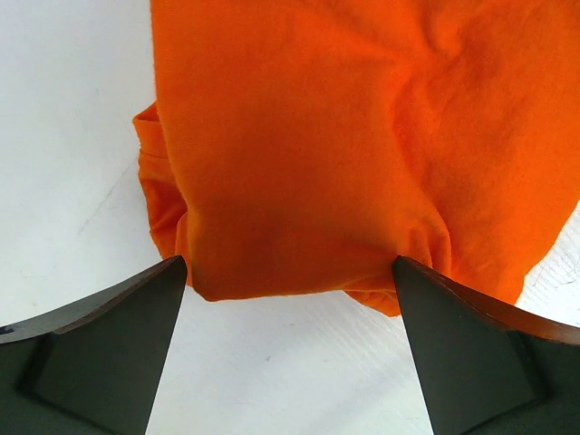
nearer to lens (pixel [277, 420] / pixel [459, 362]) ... Pixel [459, 362].
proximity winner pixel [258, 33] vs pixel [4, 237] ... Pixel [258, 33].
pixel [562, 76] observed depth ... 12.0 centimeters.
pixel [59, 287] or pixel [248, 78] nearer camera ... Pixel [248, 78].
